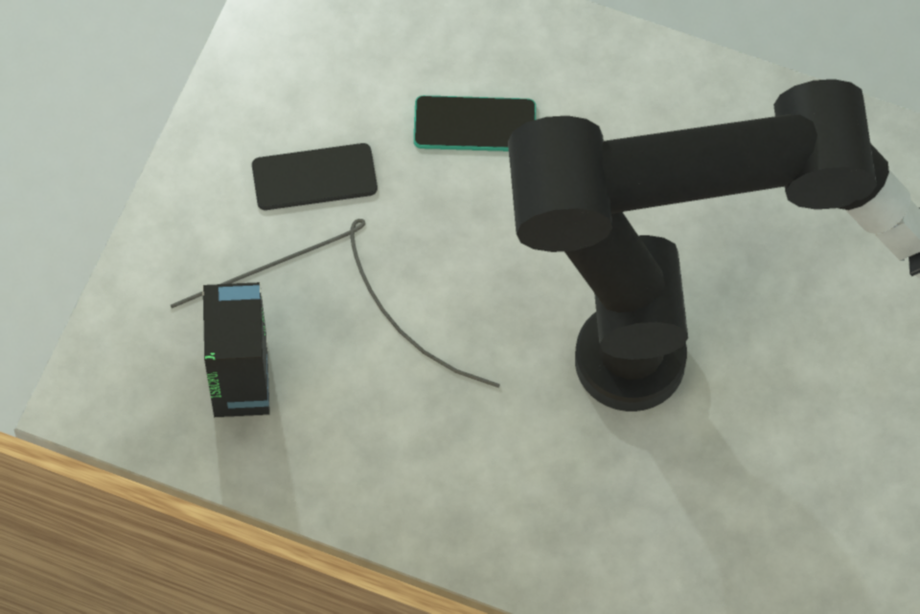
please estimate depth for pixel (x=791, y=539) roughly 3.41 metres
Tell me the distance between the camera and the box at (x=236, y=349). roughly 3.33 metres
In this picture, how far from the camera is pixel (x=559, y=235)? roughly 3.07 metres
How far does the camera sit from pixel (x=613, y=255)? roughly 3.17 metres
